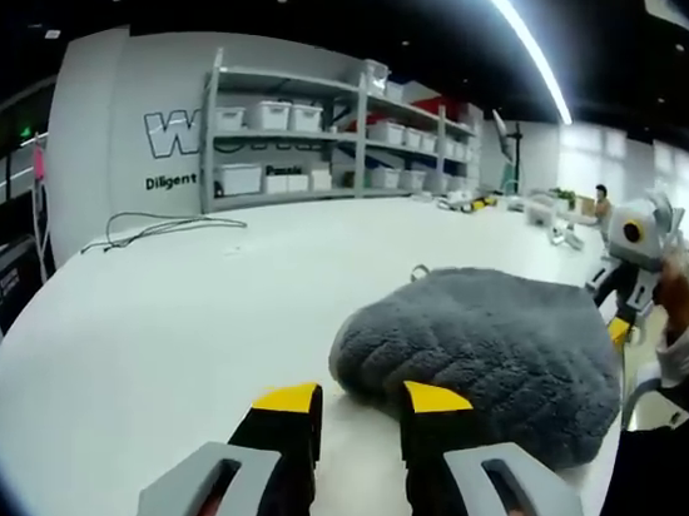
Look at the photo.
What's the depth to the thick grey towel @ (492, 345)? -> approximately 11.0 cm
What's the depth of the surface at (375, 190) in this frame? -> approximately 295.9 cm
How far does the camera sit from the white table @ (142, 345)? -> approximately 19.7 cm
Which object has the greater depth, the surface at (479, 206) or the surface at (456, 218)? -> the surface at (479, 206)
What's the z-distance of the surface at (439, 242) from the camera? -> approximately 58.8 cm
what is distance between the surface at (375, 190) and the white table @ (142, 345) -> approximately 293.9 cm
whether the surface at (518, 451) is farther from the viewer than the surface at (322, 55) -> no
How far into the scene is the surface at (197, 74), counting from the camera? -> approximately 191.9 cm
